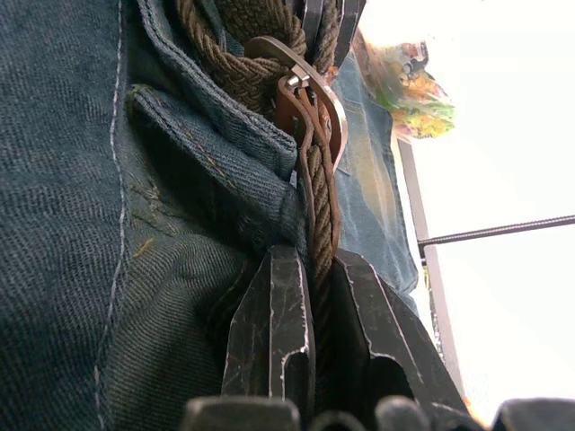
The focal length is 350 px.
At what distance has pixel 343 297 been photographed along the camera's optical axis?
7.2cm

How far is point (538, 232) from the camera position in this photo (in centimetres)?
64.6

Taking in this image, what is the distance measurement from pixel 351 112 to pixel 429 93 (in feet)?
0.380

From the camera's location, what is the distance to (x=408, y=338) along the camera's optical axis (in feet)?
0.205

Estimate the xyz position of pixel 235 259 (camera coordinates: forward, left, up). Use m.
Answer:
(0.099, 0.015, -0.013)

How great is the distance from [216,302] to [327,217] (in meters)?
0.037

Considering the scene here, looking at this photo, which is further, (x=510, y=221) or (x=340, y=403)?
(x=510, y=221)

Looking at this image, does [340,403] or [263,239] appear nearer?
[340,403]

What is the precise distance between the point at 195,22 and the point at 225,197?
0.050 metres

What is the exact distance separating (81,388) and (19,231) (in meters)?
0.030

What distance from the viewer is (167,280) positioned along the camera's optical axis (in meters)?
0.086

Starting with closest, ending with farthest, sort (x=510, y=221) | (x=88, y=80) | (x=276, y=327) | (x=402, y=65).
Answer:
(x=276, y=327)
(x=88, y=80)
(x=402, y=65)
(x=510, y=221)

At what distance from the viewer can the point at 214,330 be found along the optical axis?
0.095 meters

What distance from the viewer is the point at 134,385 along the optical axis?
72 mm

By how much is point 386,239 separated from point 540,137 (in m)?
0.528

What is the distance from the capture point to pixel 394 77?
410 mm

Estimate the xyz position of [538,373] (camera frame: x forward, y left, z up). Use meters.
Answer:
(0.594, -0.424, -0.270)

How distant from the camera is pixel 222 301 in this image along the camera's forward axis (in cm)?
9.6

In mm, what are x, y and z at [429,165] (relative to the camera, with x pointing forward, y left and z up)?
(742, -298, 103)

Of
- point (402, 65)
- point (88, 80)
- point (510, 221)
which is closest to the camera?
point (88, 80)

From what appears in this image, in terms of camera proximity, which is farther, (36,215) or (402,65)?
(402,65)

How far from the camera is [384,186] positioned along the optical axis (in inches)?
16.31

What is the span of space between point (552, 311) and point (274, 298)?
0.726m
